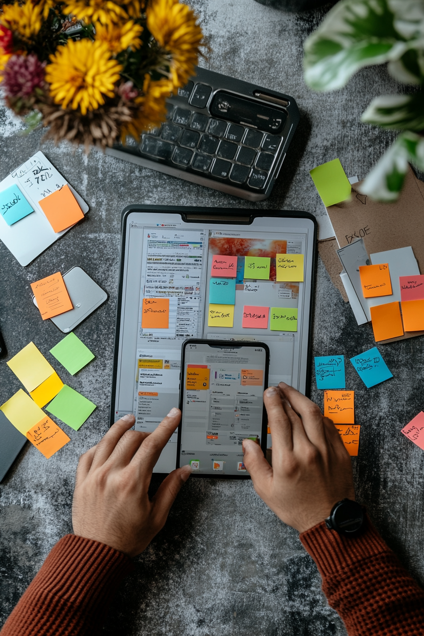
### how wide would u say the green sticky note at x=70, y=407 is
Measure in meters. Leave out the unit.
0.046

### What would the smartphone at x=221, y=405 measure tip to tip (meters)? Leave out the unit.
0.153

### Planning a pinch grasp: is the smartphone at x=221, y=405 narrower than the 0.04 m finger gap? (yes/no)
no

### So how far away from us is the green sticky note at x=70, y=407 in this picture (meters)? Leave out the unit.
0.557

### is the handwritten note at x=51, y=295 over 0.091 m wide
(yes/no)
no

### I'm wondering whether the orange sticky note at x=61, y=209 is less wide than 0.094 m. (yes/no)
yes

